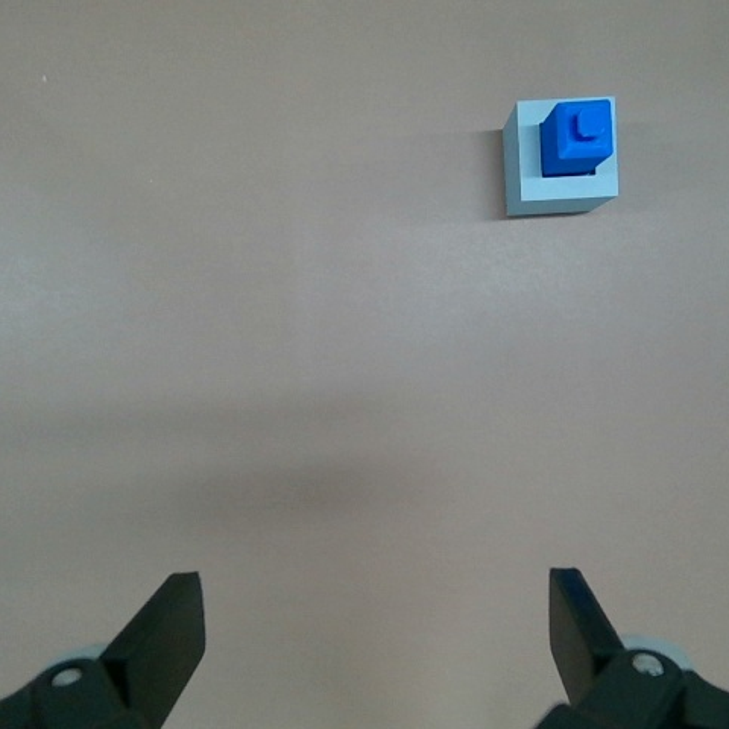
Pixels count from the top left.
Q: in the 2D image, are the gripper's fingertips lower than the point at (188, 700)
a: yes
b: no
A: b: no
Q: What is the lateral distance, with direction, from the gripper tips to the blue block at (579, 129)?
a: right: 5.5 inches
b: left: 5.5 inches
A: a: right: 5.5 inches
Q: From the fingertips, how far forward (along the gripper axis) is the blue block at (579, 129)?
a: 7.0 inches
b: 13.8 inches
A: b: 13.8 inches
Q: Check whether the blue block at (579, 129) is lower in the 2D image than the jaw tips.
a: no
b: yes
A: a: no
